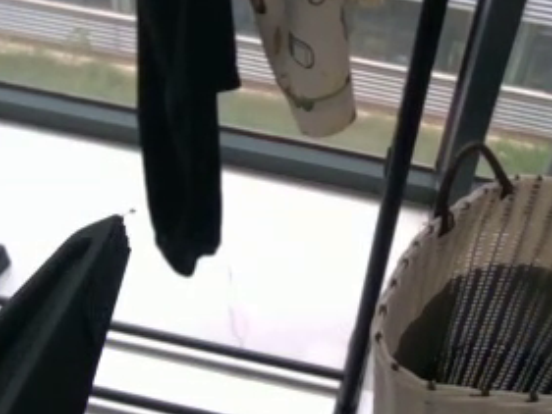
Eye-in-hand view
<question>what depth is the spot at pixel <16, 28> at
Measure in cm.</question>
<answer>170.1 cm</answer>
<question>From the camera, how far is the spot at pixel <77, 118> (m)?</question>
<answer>1.689 m</answer>
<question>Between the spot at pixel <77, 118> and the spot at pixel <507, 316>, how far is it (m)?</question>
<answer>1.206 m</answer>
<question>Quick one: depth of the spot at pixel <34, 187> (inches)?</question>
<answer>59.1 in</answer>
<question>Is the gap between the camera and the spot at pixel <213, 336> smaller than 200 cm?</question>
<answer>yes</answer>
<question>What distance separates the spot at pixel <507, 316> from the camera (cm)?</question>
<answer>93.5 cm</answer>
